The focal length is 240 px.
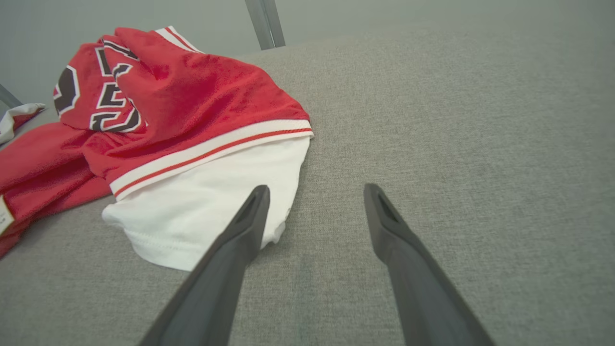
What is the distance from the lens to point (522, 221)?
0.440ft

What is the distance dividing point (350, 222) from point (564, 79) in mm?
247

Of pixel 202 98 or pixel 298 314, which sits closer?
pixel 298 314

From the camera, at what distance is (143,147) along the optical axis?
18.6 centimetres

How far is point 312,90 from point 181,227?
0.585ft

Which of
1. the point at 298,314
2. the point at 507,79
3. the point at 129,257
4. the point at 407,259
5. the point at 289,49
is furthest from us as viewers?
the point at 289,49

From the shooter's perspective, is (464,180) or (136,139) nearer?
(464,180)

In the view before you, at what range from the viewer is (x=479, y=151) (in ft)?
0.55

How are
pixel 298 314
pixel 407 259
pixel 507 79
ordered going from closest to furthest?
pixel 407 259
pixel 298 314
pixel 507 79

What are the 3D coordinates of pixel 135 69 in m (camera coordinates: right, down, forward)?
(-0.136, -0.082, 0.183)

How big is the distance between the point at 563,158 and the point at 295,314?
0.669 ft

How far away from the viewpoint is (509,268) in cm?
12.2

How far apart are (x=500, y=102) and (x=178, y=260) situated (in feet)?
0.92

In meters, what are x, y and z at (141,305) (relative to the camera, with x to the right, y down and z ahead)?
(-0.103, 0.083, 0.143)

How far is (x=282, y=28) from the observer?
61.2cm

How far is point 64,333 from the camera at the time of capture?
0.14 meters

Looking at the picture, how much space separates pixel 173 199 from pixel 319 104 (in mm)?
152

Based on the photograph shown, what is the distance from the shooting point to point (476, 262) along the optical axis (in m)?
0.13

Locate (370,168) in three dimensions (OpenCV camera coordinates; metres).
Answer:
(0.047, -0.002, 0.174)

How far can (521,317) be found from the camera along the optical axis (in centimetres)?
10.9

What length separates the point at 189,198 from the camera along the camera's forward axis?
0.17 meters

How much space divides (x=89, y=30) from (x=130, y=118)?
663mm
